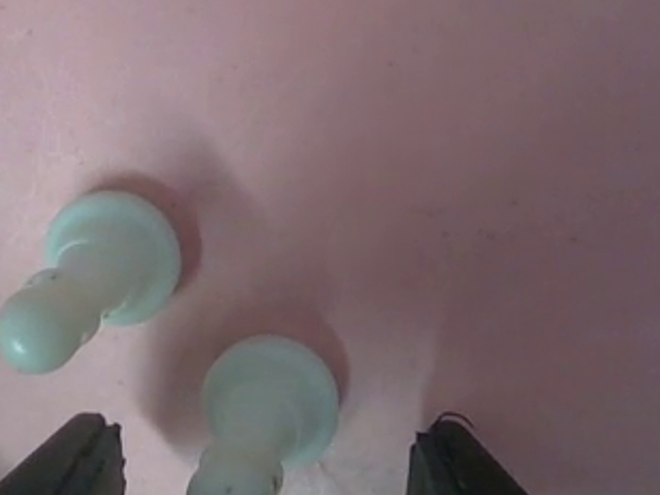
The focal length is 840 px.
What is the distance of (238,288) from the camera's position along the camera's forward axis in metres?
0.096

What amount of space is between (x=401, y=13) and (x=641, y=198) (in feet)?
0.097

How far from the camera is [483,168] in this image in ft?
0.282

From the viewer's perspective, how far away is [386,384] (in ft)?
0.317

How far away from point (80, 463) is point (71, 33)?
0.147 feet

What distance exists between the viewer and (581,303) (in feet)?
0.292

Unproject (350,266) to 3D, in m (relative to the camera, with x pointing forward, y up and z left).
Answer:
(0.092, -0.002, -0.002)

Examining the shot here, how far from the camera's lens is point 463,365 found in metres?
0.094

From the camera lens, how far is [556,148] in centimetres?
8.4

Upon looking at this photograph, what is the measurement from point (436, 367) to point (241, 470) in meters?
0.025

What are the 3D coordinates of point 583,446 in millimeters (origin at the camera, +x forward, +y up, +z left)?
(95, -21, -27)

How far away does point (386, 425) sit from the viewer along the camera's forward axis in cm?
9.9

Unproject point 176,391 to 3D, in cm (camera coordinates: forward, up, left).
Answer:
(10.2, -1.7, 1.9)

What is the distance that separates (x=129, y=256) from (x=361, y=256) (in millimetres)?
25

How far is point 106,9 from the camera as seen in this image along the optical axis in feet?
0.284

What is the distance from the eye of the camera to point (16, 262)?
10.0 centimetres
